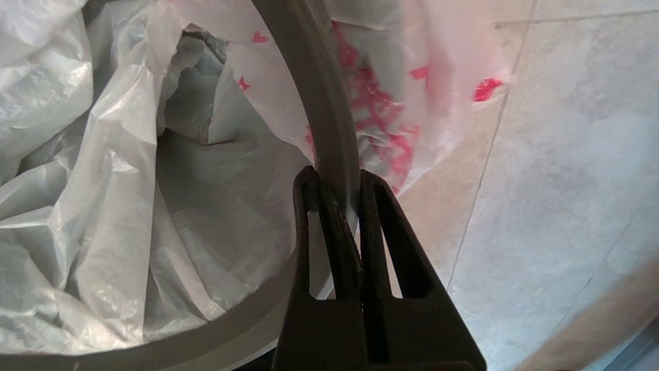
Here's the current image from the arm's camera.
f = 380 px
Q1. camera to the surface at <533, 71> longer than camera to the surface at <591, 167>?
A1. nope

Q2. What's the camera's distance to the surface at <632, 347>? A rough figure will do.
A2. approx. 94 cm

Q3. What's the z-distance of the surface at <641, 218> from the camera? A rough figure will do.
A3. approx. 64 cm

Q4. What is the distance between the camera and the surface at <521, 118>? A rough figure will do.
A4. approx. 48 cm

